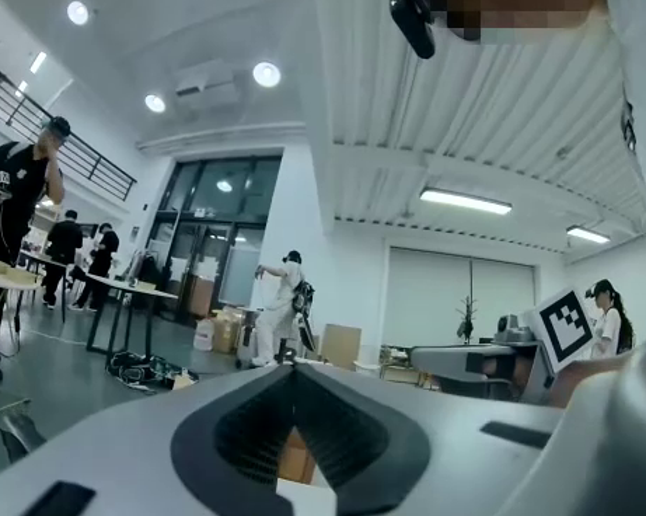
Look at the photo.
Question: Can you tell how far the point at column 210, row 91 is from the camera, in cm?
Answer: 363.5 cm

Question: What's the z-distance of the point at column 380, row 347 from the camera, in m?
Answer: 3.598 m

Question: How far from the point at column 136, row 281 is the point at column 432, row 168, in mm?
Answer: 3041 mm

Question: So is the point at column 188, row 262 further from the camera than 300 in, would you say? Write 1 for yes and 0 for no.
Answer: 0

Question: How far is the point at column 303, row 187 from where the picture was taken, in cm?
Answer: 434.9 cm

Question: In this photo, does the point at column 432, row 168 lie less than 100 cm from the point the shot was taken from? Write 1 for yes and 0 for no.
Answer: 0

